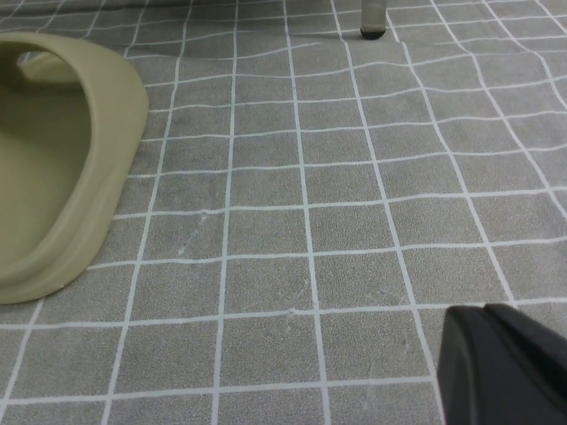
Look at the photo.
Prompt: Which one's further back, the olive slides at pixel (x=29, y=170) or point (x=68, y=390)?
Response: The olive slides at pixel (x=29, y=170)

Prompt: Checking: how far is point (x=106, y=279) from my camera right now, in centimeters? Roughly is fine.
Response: 26 centimeters

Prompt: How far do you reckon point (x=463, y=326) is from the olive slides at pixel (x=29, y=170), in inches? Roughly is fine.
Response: 11 inches

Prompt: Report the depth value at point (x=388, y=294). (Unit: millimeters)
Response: 247 millimeters

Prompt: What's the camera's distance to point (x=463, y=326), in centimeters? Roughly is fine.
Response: 11 centimeters

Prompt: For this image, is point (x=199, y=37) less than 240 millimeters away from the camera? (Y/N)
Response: N

